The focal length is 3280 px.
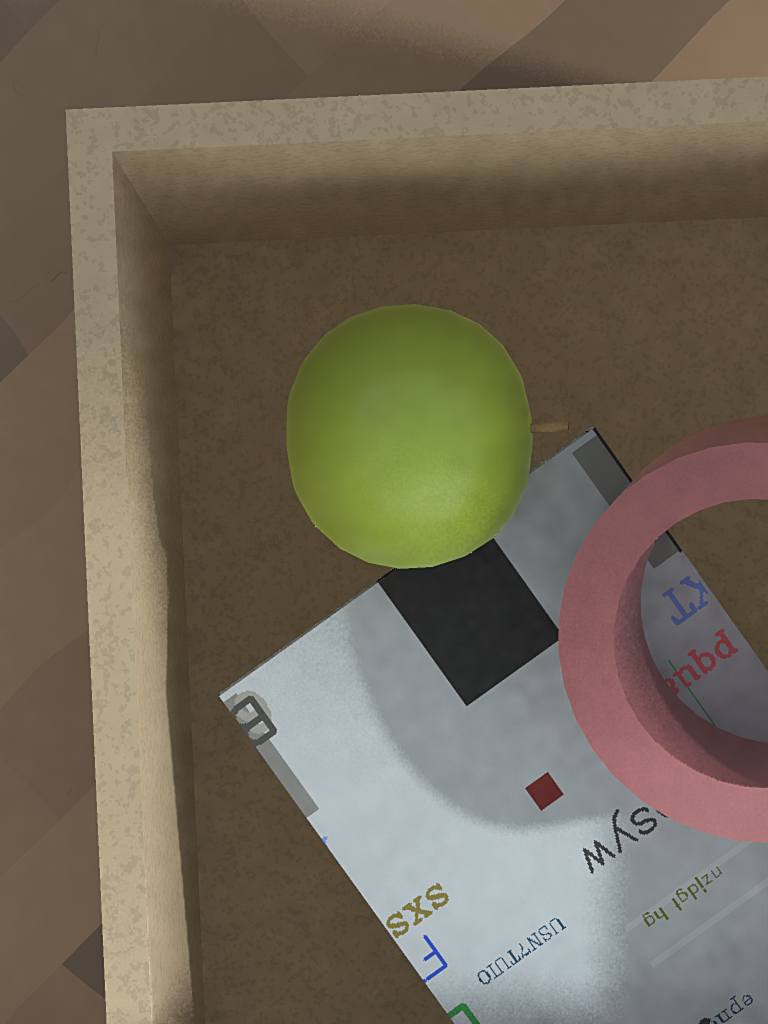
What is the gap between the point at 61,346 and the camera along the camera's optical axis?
102.6 centimetres

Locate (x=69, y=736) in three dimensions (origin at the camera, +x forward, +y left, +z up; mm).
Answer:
(1023, 98, -70)

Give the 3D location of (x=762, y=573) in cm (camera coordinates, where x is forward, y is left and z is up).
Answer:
(102.1, -11.8, -1.9)

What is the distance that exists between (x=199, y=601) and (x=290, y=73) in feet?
0.550

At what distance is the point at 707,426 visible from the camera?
102.2cm

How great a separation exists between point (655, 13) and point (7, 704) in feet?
0.971

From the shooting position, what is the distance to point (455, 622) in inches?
35.46

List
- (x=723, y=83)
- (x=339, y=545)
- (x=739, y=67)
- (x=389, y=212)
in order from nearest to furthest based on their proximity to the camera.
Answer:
(x=723, y=83), (x=339, y=545), (x=389, y=212), (x=739, y=67)

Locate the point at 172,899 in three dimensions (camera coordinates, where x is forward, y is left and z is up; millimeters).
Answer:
(897, 58, -106)

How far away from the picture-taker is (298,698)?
2.950ft

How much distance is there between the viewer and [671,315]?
1023mm

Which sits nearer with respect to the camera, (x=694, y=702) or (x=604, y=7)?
(x=694, y=702)

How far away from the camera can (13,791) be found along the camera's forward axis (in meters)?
1.023

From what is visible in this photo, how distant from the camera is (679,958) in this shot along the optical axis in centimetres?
90.7

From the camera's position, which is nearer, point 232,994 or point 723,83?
point 723,83

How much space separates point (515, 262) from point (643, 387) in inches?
2.19

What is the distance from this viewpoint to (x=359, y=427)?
2.784 ft

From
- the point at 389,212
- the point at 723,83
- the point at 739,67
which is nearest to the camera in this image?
the point at 723,83

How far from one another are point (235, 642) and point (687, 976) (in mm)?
194

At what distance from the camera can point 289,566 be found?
1021 millimetres

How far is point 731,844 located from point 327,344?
18.0 cm

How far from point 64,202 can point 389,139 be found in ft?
0.791

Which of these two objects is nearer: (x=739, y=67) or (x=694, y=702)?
(x=694, y=702)
